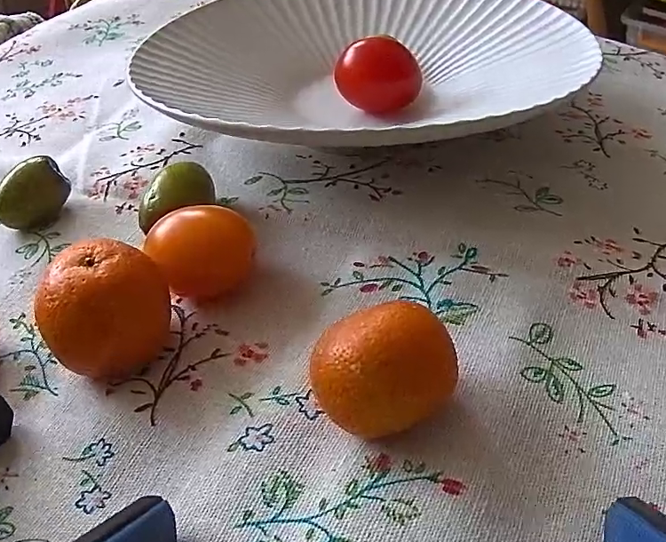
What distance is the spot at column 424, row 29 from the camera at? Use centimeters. 33.5 centimeters
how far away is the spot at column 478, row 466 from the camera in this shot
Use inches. 5.9 inches
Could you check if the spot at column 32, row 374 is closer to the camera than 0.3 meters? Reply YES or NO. YES
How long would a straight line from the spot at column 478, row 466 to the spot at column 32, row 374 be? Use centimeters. 13.6 centimeters
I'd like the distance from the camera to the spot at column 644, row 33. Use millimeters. 1027 millimeters
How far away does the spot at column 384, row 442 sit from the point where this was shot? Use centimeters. 15.9 centimeters
